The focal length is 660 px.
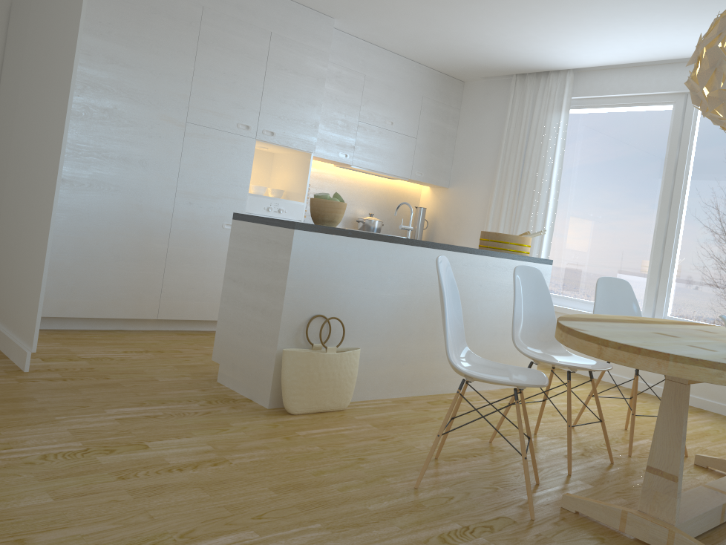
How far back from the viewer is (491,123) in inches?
262

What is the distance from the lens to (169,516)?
80.8 inches

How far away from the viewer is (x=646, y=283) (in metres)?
5.50

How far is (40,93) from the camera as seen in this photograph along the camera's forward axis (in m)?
3.62

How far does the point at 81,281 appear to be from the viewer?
14.4ft

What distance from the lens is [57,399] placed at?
299cm

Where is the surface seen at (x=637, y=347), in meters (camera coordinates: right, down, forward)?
(0.83, 0.23, 2.02)

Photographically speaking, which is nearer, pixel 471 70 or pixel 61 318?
pixel 61 318

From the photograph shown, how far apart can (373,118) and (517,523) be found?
176 inches

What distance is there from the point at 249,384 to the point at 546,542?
5.68 feet

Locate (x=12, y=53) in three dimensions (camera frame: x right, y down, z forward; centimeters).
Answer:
(-231, -144, 423)

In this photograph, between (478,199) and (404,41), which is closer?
(404,41)

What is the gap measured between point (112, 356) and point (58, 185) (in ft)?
3.68

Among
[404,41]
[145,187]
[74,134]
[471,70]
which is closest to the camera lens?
[74,134]

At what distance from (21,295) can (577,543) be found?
2.96 metres

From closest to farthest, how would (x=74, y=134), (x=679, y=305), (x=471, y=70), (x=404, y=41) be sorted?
(x=74, y=134) < (x=679, y=305) < (x=404, y=41) < (x=471, y=70)

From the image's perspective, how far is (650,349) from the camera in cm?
200

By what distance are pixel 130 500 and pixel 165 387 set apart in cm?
136

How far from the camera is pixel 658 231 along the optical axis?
543 cm

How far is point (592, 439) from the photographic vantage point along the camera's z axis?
12.1 ft

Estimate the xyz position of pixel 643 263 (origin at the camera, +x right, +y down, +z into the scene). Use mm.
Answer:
(2358, -74, 5542)

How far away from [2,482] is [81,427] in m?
0.58

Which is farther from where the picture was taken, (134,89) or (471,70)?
(471,70)
